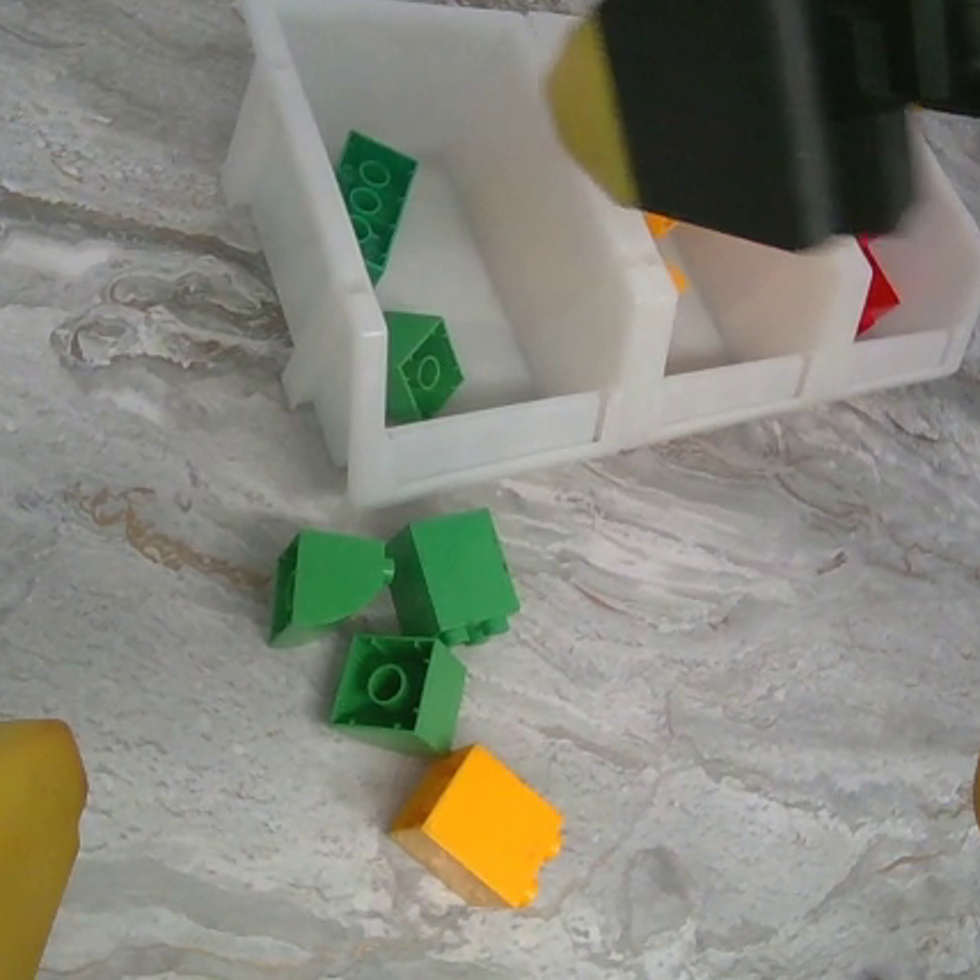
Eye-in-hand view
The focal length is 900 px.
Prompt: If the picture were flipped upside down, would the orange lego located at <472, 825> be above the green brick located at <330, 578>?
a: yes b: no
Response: a

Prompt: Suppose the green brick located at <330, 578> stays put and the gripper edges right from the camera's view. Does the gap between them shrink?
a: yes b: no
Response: b

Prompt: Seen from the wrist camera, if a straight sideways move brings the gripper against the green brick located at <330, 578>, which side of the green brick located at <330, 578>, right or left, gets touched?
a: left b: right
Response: b

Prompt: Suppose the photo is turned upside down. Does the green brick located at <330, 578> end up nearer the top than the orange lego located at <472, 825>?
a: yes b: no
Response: b

